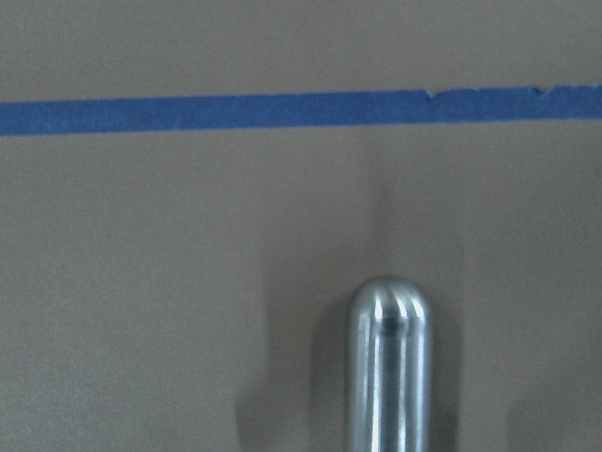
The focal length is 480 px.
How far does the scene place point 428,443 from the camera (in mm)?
148

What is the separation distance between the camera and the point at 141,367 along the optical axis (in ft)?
0.509

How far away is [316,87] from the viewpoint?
5.53 inches

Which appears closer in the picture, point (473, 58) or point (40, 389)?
point (473, 58)

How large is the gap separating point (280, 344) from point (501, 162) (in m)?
0.088

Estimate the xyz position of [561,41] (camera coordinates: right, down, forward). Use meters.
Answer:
(0.075, -0.053, 0.136)

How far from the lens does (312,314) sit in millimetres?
150

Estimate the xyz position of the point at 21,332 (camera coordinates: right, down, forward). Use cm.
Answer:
(-9.0, 3.4, 15.5)

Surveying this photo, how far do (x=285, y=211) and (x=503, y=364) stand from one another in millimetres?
85

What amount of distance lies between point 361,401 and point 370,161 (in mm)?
71

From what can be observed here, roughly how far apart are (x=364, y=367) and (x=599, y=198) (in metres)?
0.087

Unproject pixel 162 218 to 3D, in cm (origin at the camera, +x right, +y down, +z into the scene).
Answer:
(-4.2, -0.2, 14.8)

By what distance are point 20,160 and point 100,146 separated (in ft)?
0.084

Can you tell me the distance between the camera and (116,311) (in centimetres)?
15.3

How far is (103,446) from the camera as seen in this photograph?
16.0 cm

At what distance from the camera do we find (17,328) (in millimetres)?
155

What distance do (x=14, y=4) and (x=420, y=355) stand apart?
6.20 inches

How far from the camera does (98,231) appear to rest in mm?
149

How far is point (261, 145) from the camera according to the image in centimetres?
14.4
